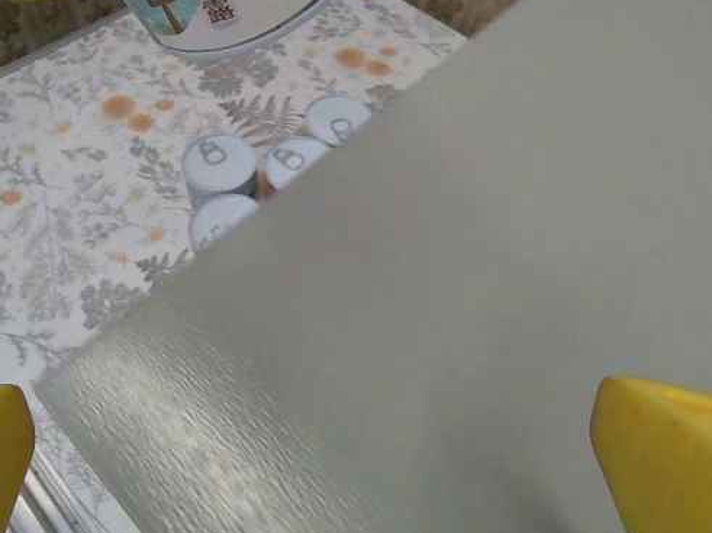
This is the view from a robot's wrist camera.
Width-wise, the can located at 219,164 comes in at 7.4 centimetres.
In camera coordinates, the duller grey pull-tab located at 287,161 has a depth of 56.9 centimetres.
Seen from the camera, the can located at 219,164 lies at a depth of 56.4 centimetres.
